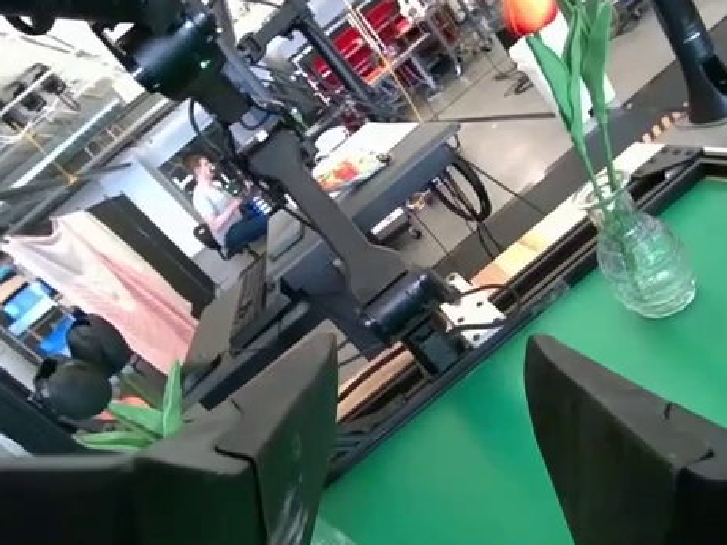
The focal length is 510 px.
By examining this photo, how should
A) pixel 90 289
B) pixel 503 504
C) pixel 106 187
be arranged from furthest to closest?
pixel 106 187 > pixel 90 289 > pixel 503 504

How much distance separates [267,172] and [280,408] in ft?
1.552

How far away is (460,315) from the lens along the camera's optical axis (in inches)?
24.73

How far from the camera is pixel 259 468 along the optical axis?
0.060 m

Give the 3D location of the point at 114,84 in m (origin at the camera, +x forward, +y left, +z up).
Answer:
(4.167, 2.000, 1.515)

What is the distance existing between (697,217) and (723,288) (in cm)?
12.0

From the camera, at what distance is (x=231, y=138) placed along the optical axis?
0.501 meters

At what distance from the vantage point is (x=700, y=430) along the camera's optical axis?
63 mm

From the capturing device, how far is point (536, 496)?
1.313ft

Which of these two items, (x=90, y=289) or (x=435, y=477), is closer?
(x=435, y=477)

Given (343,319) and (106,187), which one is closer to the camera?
(343,319)

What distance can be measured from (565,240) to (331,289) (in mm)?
473

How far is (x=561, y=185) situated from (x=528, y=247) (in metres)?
2.170

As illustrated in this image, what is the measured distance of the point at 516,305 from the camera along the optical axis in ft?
1.949

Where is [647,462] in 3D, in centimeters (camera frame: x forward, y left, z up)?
(6.1, -3.5, -2.3)

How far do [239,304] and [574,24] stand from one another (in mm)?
989

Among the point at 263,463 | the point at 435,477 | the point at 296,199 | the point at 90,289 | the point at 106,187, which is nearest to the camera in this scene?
the point at 263,463

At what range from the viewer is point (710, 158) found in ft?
1.795

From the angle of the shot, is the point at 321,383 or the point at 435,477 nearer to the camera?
the point at 321,383

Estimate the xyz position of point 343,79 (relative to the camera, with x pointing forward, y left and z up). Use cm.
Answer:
(135.6, 5.1, 51.2)

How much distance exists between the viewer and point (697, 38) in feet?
6.862

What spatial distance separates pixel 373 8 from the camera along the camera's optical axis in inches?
172.61

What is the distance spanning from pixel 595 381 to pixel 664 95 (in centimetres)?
319.5
